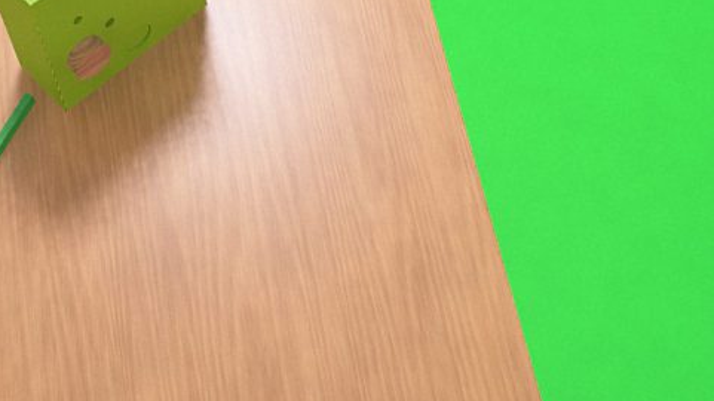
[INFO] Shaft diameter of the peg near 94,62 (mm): 42 millimeters
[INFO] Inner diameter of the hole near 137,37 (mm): 35 millimeters
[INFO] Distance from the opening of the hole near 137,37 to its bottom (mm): 4 millimeters
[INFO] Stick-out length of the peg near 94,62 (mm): 15 millimeters
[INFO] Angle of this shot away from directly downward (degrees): 26°
